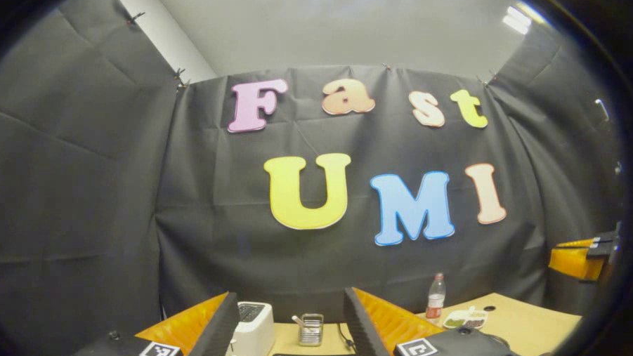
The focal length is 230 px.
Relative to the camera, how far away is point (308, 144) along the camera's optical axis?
0.978 metres

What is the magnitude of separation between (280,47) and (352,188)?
2.211 meters

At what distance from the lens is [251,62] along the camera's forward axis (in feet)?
7.698

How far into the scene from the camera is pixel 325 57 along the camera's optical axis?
7.660 ft

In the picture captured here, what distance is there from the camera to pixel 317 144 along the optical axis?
0.979m

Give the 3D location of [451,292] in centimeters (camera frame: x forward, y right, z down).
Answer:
(73.2, 61.9, 53.9)

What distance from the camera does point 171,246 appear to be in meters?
0.780

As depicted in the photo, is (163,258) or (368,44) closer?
(163,258)

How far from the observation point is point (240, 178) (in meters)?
0.918

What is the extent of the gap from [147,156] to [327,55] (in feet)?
7.639

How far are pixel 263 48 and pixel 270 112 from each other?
1.773 meters

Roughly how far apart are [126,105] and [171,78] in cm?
45.8

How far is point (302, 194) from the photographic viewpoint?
90.0 cm

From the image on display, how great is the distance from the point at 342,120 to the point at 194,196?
78.2cm

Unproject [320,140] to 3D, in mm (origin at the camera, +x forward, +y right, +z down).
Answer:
(988, 18, -192)

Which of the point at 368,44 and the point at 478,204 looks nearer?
the point at 478,204

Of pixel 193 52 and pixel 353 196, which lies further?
pixel 193 52

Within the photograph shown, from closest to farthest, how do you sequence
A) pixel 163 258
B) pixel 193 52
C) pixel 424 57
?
pixel 163 258 → pixel 193 52 → pixel 424 57

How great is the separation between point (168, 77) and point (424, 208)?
59.92 inches

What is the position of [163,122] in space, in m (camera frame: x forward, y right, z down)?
(0.927, -0.768, -0.347)

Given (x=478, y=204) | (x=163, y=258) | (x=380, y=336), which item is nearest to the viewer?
(x=380, y=336)

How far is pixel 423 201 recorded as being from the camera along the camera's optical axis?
88.2 cm

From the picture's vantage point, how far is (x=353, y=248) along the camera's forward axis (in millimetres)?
824
